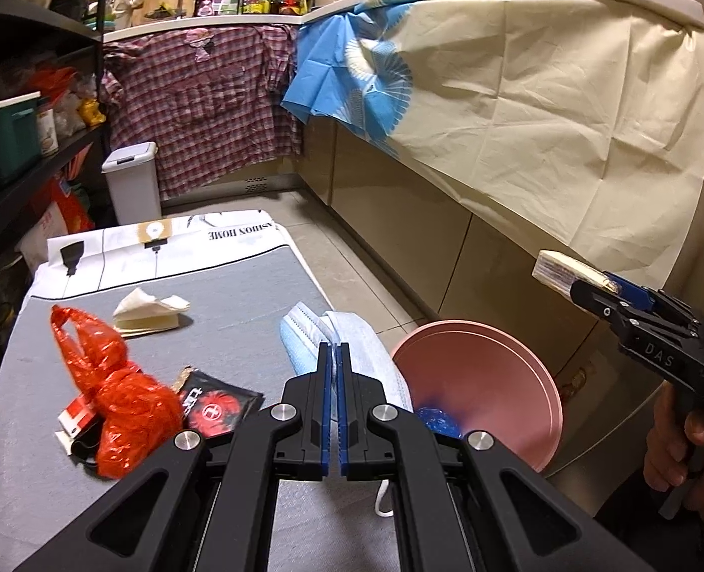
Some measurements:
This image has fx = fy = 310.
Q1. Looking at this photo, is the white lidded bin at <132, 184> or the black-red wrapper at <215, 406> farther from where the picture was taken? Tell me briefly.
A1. The farther one is the white lidded bin.

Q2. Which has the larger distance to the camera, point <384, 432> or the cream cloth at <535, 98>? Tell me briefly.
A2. The cream cloth at <535, 98> is farther.

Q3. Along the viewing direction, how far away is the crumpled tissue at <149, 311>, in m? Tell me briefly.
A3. About 0.286 meters.

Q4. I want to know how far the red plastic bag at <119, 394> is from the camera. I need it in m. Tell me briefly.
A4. The camera is 0.163 meters from the red plastic bag at <119, 394>.

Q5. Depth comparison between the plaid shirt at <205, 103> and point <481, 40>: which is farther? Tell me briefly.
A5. The plaid shirt at <205, 103> sits farther back.

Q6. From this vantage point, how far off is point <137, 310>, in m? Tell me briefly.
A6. I'd estimate 0.281 meters.

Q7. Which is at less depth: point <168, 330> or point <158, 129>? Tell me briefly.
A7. point <168, 330>

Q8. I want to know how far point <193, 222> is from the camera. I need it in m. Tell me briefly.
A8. About 0.452 meters from the camera.

